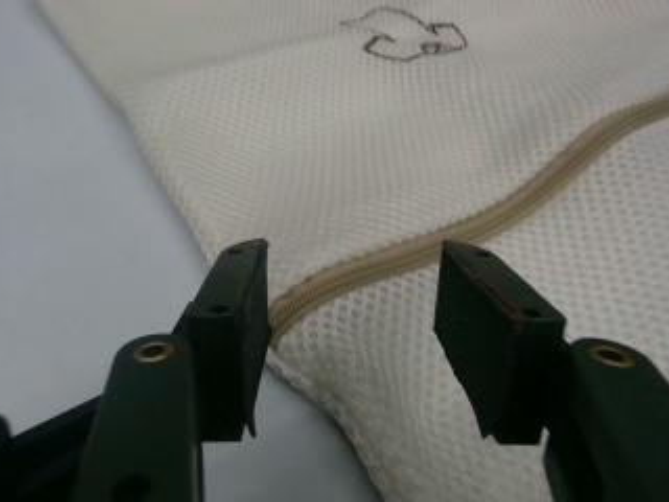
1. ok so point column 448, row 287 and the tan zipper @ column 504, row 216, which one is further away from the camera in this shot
The tan zipper @ column 504, row 216.
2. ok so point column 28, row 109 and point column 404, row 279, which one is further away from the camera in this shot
Point column 28, row 109.
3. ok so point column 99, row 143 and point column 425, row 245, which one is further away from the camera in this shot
Point column 99, row 143.
